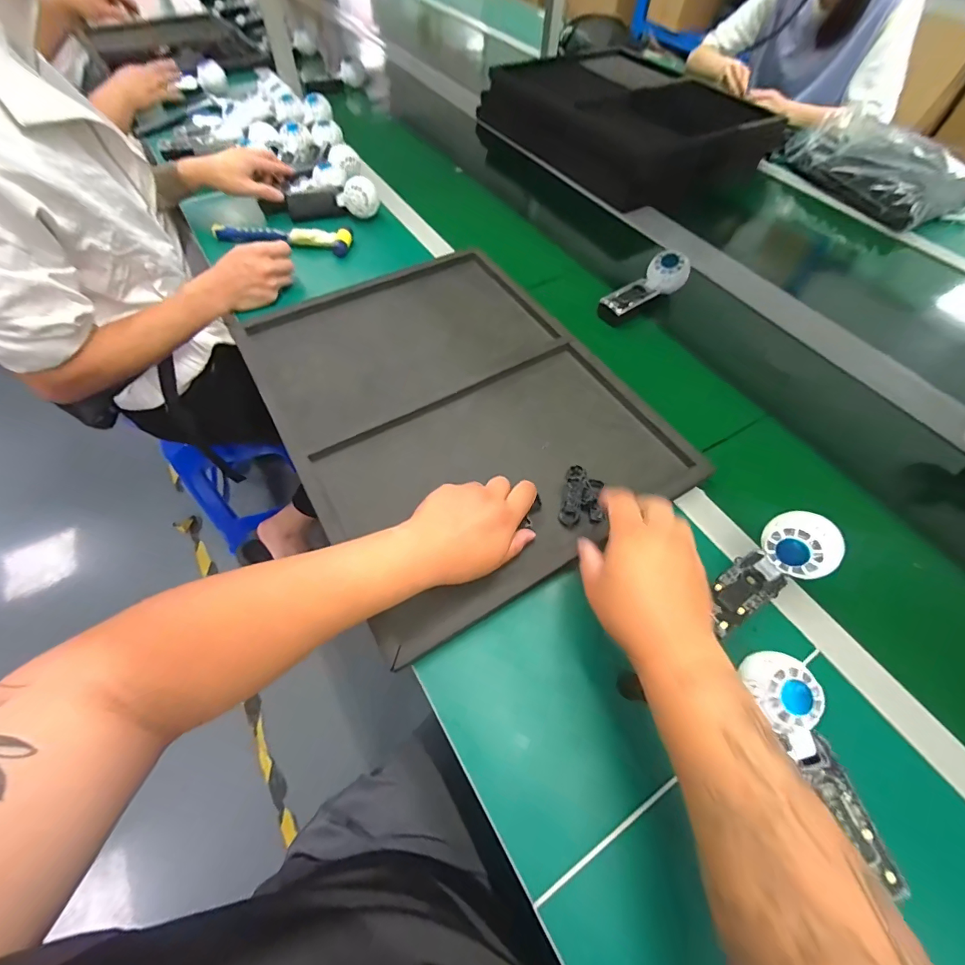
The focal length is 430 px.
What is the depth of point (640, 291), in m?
0.67
